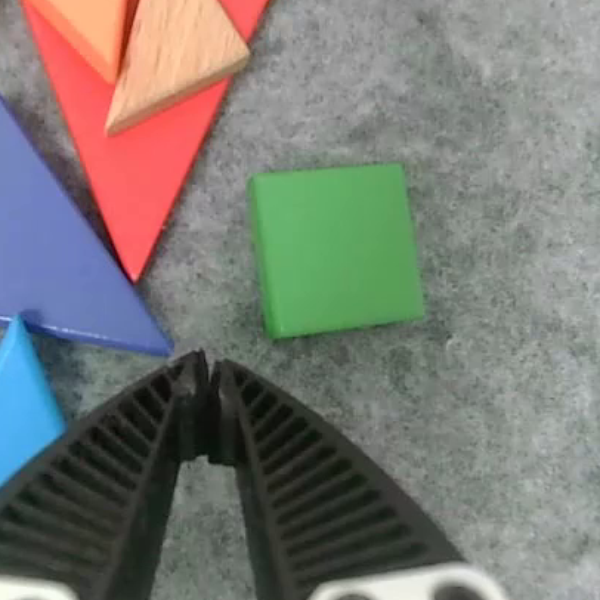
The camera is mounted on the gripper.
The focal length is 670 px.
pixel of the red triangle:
<144, 157>
